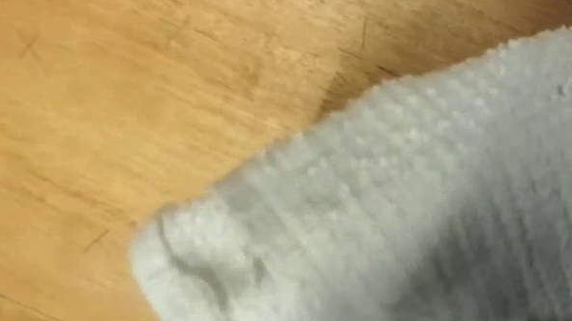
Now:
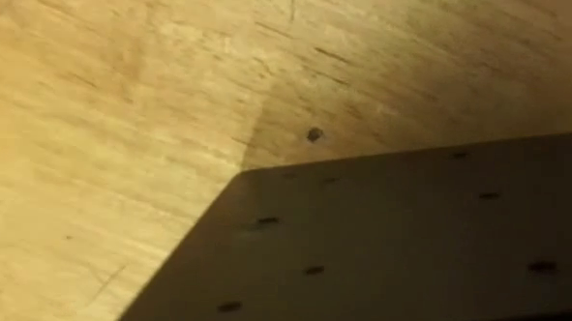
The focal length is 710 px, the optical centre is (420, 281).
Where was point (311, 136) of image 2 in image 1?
hidden
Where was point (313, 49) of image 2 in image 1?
[376, 67]
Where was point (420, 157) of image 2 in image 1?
hidden
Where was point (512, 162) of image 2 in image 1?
hidden
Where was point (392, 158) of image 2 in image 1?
hidden
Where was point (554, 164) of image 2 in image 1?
hidden
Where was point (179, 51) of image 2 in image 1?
[286, 66]
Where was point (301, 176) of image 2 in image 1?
hidden
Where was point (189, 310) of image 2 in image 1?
moved
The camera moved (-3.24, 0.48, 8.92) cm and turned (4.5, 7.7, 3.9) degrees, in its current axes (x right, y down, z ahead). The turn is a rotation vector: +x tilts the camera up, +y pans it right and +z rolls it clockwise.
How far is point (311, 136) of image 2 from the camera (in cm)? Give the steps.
Same point in image 1: hidden, so can't triangulate
Depth ≈ 21.8 cm
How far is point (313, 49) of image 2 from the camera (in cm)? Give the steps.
Same point in image 1: (376, 67)
Lens distortion: small
With the camera's turn undone = (376, 67) rotated by (-4.5, -7.7, -3.9) degrees = (268, 130)
Parallax in y = 130 - 49 = 81 px
Pixels from centre = 130 - 281 = -151 px
Depth = (focal length × move down - pixels from centre × move ahead) / parallax = (710 × 0.48 - (-151) × 8.92) / 81 = (340.8 - (-1346.92)) / 81 = 1687.72 / 81 = 20.8 cm
